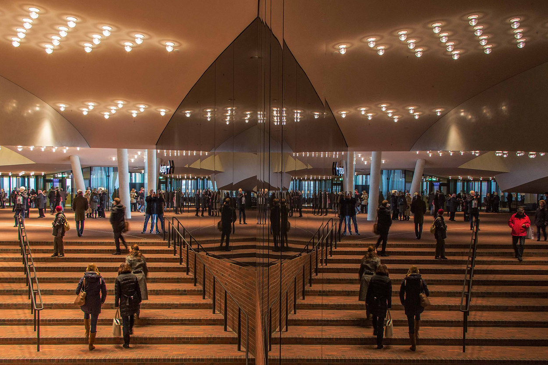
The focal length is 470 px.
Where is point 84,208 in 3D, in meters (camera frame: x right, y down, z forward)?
(-6.27, 0.87, 15.27)

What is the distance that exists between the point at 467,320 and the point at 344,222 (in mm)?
6773

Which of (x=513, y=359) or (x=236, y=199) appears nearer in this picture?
(x=513, y=359)

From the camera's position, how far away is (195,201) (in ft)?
45.9

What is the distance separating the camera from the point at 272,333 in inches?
313

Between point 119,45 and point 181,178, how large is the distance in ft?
18.4

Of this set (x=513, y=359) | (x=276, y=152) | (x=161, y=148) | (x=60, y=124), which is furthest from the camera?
(x=161, y=148)

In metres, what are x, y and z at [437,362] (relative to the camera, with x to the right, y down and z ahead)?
(2.53, 2.79, 7.18)

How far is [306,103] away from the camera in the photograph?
1048cm

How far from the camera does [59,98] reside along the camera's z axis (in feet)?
48.6

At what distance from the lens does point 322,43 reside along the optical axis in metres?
9.61

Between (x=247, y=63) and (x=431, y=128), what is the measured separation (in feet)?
24.7

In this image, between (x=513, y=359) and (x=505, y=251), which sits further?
(x=505, y=251)

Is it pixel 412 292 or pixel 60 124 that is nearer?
pixel 412 292

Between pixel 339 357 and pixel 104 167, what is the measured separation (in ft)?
141

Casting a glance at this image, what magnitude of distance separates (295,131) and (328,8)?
2.29 m

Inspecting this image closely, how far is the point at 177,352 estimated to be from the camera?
808 centimetres

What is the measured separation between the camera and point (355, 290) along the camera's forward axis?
10.2m

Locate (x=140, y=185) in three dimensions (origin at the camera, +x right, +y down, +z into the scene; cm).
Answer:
(-1418, 29, 4931)

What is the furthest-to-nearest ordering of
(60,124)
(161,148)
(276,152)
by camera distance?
(161,148) > (60,124) > (276,152)

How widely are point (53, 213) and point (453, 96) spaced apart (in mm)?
21584

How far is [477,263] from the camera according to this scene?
9.83m

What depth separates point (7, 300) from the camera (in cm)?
1005
